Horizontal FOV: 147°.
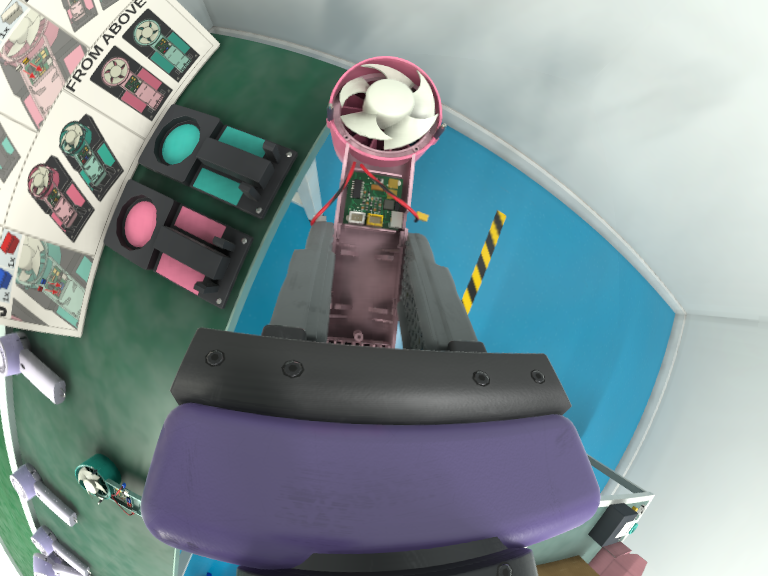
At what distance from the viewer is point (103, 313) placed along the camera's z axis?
0.250 meters

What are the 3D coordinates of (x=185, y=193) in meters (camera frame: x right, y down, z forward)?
(-0.218, -0.104, 0.267)

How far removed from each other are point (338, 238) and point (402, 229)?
0.033m

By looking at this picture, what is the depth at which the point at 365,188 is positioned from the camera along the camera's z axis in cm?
14.7

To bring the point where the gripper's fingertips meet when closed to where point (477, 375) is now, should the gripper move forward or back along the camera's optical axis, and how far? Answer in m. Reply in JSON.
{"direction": "back", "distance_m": 0.085}

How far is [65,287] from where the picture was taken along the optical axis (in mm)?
207

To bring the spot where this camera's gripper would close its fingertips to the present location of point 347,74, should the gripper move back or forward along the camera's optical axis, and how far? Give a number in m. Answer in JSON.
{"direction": "back", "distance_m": 0.021}

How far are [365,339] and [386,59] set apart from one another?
154 millimetres

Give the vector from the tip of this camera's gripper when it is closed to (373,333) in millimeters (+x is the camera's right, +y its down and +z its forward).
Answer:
(3, 43, 2)

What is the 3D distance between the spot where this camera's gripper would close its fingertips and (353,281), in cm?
1.7

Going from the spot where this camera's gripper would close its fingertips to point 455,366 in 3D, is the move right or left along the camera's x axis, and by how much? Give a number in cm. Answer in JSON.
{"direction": "right", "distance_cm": 2.6}

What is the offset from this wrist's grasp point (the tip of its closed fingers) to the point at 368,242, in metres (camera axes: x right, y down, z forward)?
(0.001, -0.004, 0.001)

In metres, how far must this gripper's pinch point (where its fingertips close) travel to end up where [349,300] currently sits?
0.027

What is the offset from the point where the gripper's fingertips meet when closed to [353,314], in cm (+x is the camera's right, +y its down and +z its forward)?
(-0.7, 3.3, 0.1)

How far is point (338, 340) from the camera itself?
0.144 metres

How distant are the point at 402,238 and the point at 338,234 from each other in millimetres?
31

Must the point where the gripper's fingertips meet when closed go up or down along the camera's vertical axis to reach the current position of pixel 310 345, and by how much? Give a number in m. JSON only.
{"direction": "down", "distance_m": 0.032}

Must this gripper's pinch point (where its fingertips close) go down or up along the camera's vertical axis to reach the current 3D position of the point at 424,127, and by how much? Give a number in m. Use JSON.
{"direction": "up", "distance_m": 0.061}

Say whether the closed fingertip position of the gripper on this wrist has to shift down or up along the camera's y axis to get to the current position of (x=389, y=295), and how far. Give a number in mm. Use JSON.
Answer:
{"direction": "down", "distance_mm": 23}

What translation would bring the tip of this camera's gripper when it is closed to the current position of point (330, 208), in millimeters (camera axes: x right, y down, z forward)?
(-182, -264, 876)
